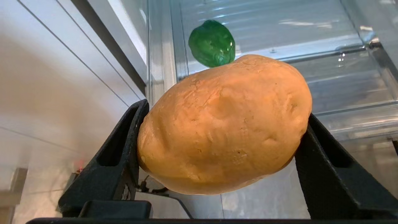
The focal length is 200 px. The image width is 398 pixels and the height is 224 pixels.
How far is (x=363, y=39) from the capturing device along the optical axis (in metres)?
0.431

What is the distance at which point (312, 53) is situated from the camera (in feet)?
1.490

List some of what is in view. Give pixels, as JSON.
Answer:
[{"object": "pulled-out clear fridge drawer", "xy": [345, 84]}, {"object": "tan-brown potato", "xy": [224, 124]}, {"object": "green bell pepper", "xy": [212, 42]}]
